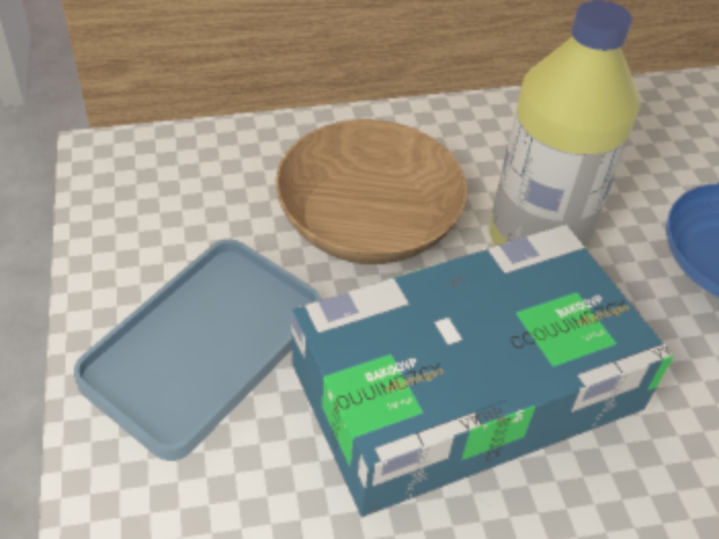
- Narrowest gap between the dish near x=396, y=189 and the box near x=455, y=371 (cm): 3.1 centimetres
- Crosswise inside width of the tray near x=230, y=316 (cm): 8.3 centimetres
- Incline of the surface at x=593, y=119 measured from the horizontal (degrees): 60°
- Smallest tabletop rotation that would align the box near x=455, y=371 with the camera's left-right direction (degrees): 24°
